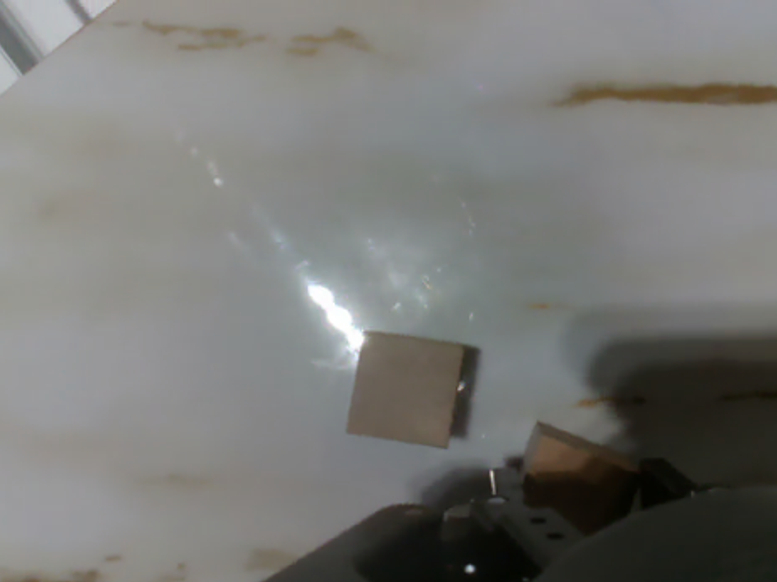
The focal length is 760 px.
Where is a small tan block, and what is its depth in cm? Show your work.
Position in the image: (406, 367)
Endpoints: (398, 439), (414, 337)
Span in the image = √((414 - 398)² + (439 - 337)²) = 103 px
Real span ≈ 2.8 cm
Distance from the camera = focal length · real span / span in the image = 760 · 2.8 / 103 = 20.7 cm
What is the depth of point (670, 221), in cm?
23.9
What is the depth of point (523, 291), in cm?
24.1
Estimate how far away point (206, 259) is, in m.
0.244
